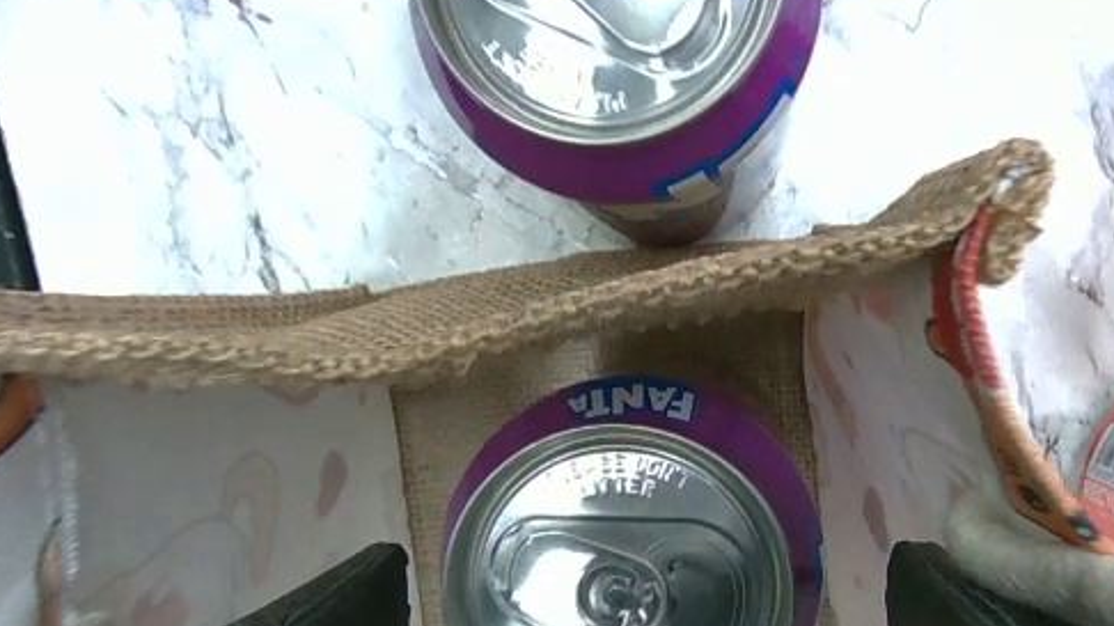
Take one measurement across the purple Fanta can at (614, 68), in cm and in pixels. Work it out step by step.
Actual span: about 5.7 cm
Endpoints: (427, 68), (805, 68)
Apparent span = 805 - 427 = 378 px
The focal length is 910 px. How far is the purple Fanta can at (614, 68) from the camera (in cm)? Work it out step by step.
Distance = focal length * actual span / apparent span = 910 * 5.7 / 378 = 13.7 cm
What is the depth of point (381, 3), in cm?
23.8
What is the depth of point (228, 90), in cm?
24.3
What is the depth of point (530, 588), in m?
0.138
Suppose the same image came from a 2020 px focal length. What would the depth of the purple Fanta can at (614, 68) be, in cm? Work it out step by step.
Distance = focal length * actual span / apparent span = 2020 * 5.7 / 378 = 30.5 cm
